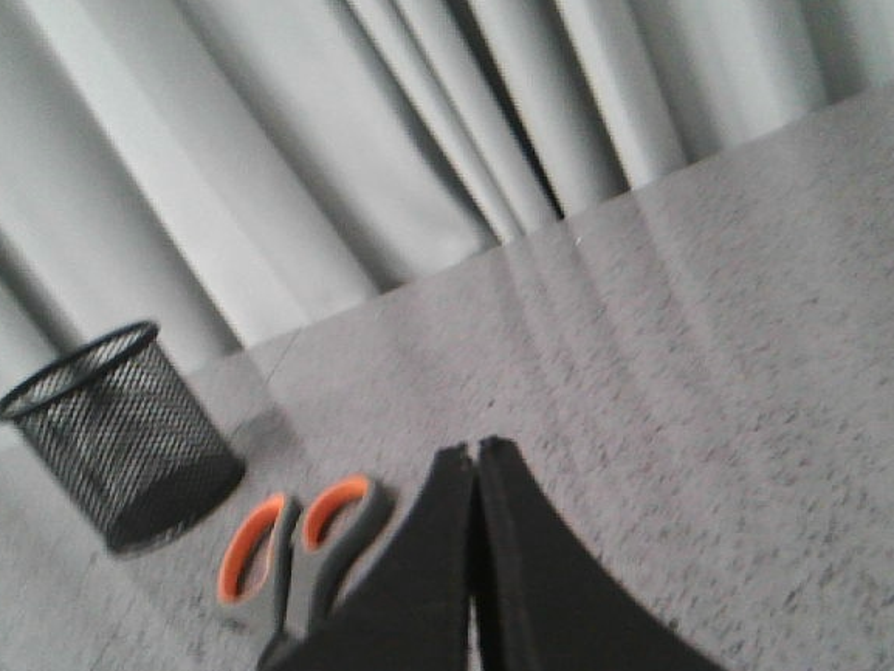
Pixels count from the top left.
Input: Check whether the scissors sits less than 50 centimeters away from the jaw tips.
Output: Yes.
